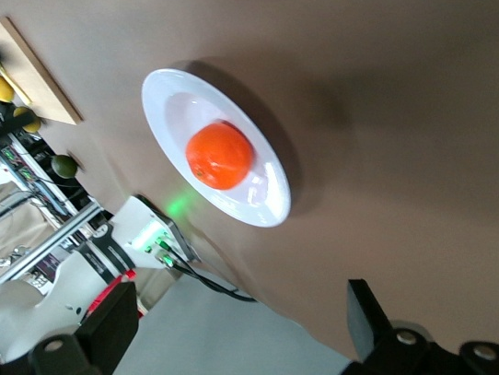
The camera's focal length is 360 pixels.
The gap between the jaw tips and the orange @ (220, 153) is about 21.5 cm.
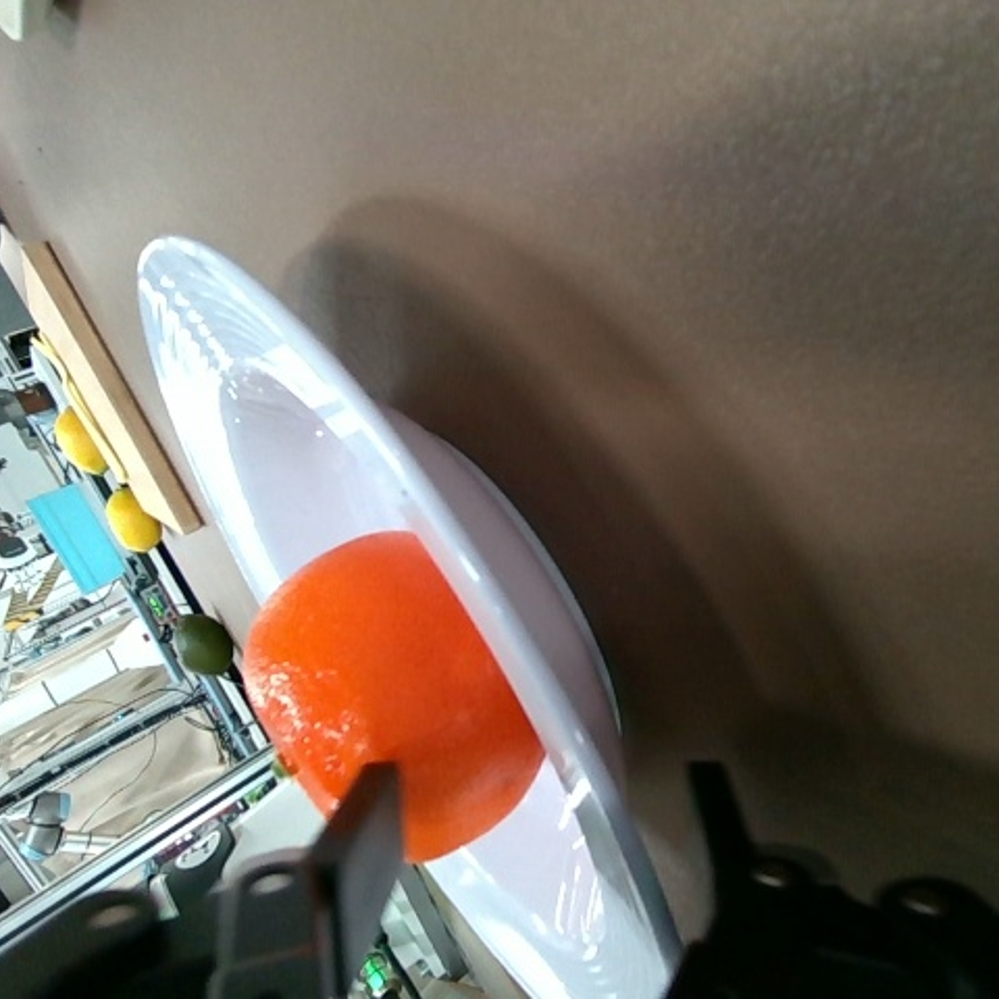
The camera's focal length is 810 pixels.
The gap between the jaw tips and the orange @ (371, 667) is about 4.4 cm.
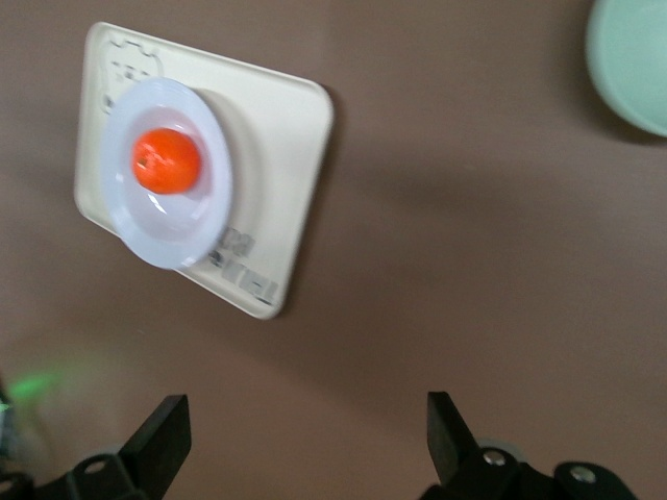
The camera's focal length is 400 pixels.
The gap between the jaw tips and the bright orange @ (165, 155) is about 35.7 cm.
